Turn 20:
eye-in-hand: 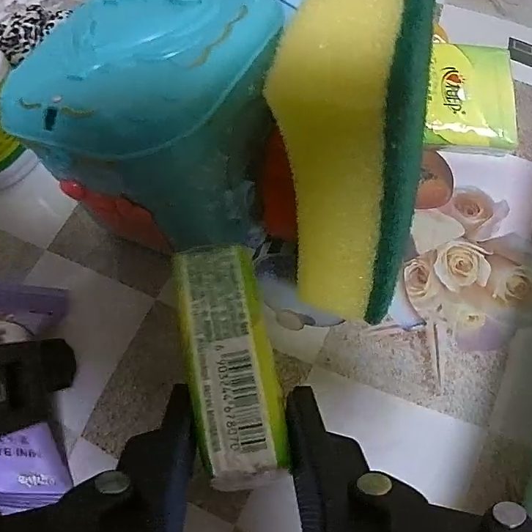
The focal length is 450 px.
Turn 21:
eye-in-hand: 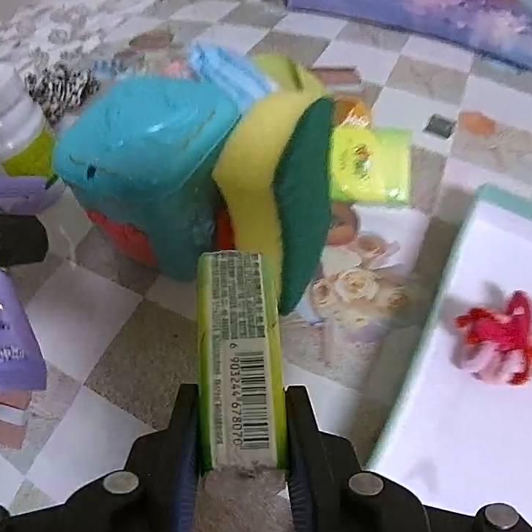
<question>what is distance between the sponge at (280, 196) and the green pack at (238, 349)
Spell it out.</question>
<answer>eight centimetres</answer>
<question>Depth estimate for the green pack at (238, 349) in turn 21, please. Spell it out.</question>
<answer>eleven centimetres</answer>
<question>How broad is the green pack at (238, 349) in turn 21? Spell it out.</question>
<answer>two centimetres</answer>
